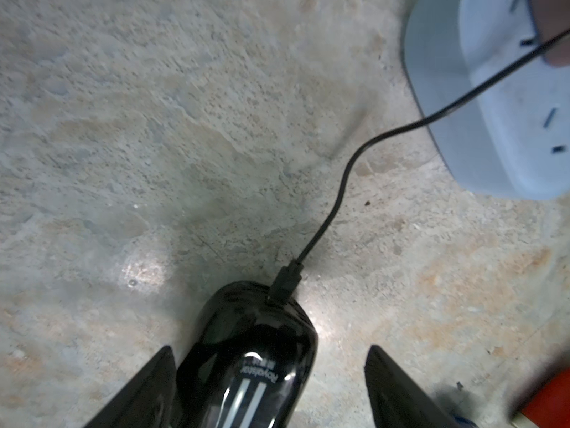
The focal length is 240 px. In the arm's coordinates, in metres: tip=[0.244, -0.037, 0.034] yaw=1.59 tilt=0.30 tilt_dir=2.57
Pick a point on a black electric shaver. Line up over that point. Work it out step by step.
Black electric shaver: pixel (255, 356)
Where the gripper would land: (271, 354)
Gap right in the picture ≈ -0.007 m
Gap up in the picture ≈ 0.006 m
Picture right, in the arm's axes = (cos(yaw), sin(yaw)) = (cos(1.59), sin(1.59)) = (-0.019, 1.000)
Picture up, in the arm's axes = (-sin(yaw), cos(yaw)) = (-1.000, -0.019)
Move = gap right × picture right + gap up × picture up = -0.007 × (-0.019, 1.000) + 0.006 × (-1.000, -0.019) = (-0.006, -0.007) m
Target = tip + move = (0.244, -0.037) + (-0.006, -0.007) = (0.238, -0.044) m
Distance to move = √((-0.006)² + (-0.007)²) = 0.009 m
Lined up to begin with (within 0.02 m)? 0.009 < 0.02, so yes
